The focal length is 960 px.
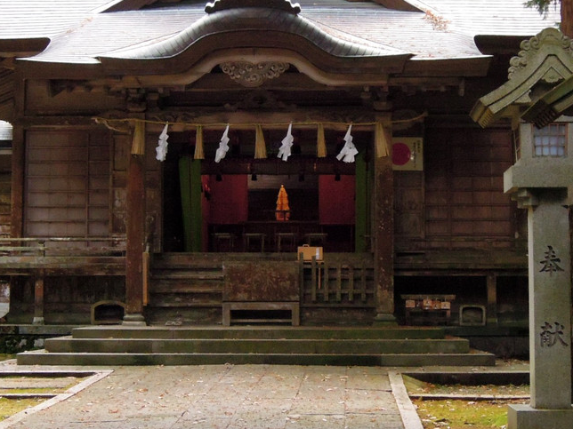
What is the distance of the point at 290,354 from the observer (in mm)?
12580

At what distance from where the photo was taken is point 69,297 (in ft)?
49.0

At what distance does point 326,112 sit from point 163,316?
3.83 meters

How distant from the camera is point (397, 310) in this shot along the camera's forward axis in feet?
48.7

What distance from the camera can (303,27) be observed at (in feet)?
42.1

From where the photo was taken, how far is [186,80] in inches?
517

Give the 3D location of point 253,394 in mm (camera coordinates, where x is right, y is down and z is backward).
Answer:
(-350, 1879, -10126)

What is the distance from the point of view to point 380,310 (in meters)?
13.8

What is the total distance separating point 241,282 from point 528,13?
661 centimetres

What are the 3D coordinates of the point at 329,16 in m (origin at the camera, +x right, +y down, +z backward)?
(0.68, -3.14, -15.02)

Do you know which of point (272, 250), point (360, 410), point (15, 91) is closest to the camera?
point (360, 410)

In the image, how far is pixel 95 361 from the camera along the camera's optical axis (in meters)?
12.6

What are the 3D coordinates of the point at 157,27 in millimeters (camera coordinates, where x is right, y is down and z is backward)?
(-1994, -2910, -14694)

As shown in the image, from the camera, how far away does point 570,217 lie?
28.1 feet

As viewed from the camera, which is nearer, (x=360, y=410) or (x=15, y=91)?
(x=360, y=410)

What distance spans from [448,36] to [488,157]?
6.81ft

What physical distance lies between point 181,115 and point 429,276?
14.9ft

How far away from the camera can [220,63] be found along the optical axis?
13111mm

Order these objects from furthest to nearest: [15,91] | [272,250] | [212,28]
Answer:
[272,250]
[15,91]
[212,28]

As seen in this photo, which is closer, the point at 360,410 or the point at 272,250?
the point at 360,410

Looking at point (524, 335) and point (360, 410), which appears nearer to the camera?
point (360, 410)

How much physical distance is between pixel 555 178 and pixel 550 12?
9.33m

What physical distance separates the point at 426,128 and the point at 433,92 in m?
0.59
